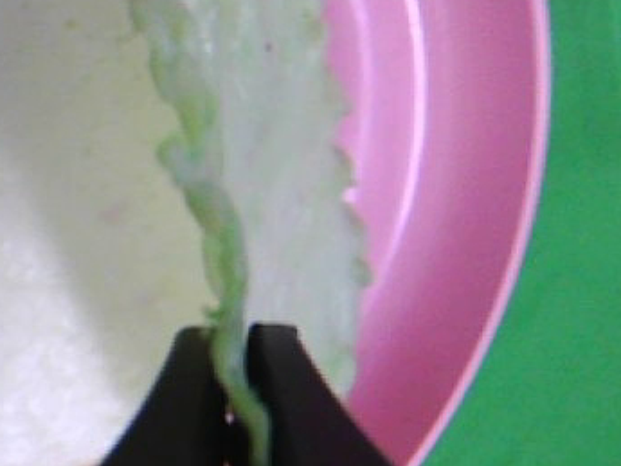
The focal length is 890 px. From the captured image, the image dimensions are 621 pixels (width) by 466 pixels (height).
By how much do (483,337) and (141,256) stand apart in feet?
0.285

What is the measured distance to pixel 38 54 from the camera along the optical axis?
5.43 inches

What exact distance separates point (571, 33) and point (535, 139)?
6.0 cm

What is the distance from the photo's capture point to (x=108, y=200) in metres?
0.153

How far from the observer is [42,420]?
6.27 inches

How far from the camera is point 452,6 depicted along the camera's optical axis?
0.632 feet

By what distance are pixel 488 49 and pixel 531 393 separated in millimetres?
131

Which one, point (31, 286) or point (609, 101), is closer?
point (31, 286)

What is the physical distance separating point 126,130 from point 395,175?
7.9 centimetres

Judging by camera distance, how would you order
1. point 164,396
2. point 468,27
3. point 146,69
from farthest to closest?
point 468,27 > point 146,69 > point 164,396

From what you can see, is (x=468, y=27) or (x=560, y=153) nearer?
(x=468, y=27)

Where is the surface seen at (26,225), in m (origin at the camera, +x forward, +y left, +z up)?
(0.146, 0.047, 0.001)

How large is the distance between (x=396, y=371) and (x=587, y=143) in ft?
0.316

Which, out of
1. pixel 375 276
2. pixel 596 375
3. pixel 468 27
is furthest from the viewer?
pixel 596 375

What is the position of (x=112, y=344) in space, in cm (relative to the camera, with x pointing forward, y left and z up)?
(16.2, 3.6, -2.0)

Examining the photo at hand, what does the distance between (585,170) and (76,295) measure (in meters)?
0.167

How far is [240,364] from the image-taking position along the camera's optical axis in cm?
10.9

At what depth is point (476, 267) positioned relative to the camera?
210 millimetres

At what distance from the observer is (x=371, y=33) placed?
0.194 meters

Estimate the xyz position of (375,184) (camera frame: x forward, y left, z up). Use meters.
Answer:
(0.209, -0.015, 0.011)

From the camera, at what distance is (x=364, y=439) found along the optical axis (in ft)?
0.301

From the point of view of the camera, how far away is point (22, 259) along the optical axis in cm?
14.7

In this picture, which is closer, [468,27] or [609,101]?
[468,27]
